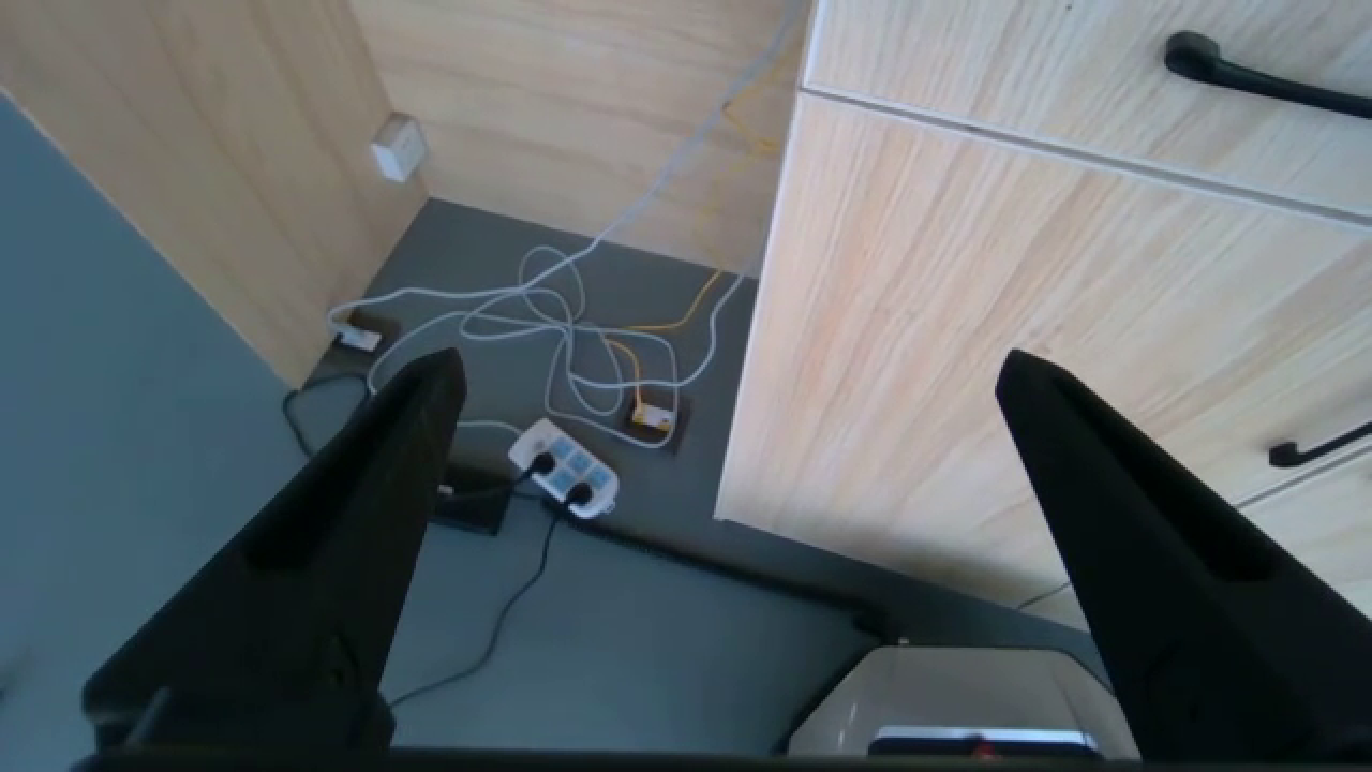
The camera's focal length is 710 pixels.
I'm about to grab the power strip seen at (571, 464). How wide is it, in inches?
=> ~3.5 in
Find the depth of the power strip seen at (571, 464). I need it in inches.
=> ~40.1 in
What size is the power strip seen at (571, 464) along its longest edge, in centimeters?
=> ~17.0 cm
